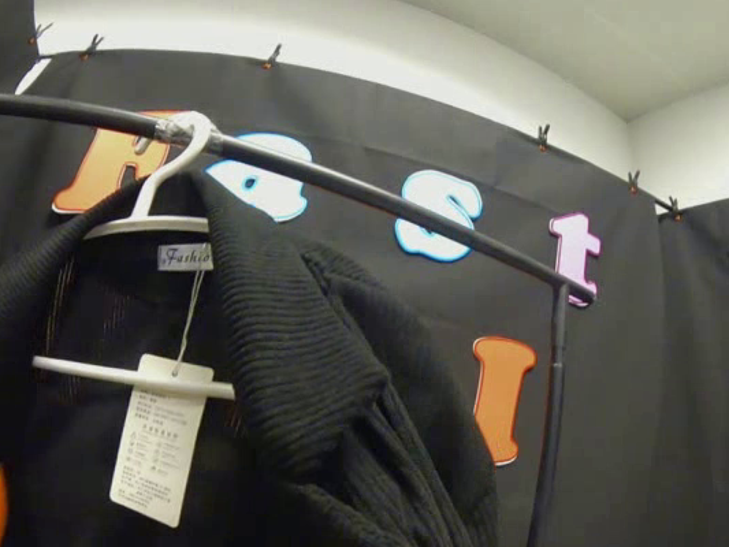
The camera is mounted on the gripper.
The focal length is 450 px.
The distance from the camera to the spot at (x=296, y=152) is 101 centimetres.
The distance from the camera to the spot at (x=486, y=283) is 103 centimetres.
The distance from the camera to the spot at (x=598, y=119) is 241 centimetres.
The distance from the camera to the spot at (x=546, y=74) is 233 centimetres.
The distance from the camera to the spot at (x=688, y=390) is 98 centimetres.
The distance from the camera to the spot at (x=538, y=398) is 97 centimetres.
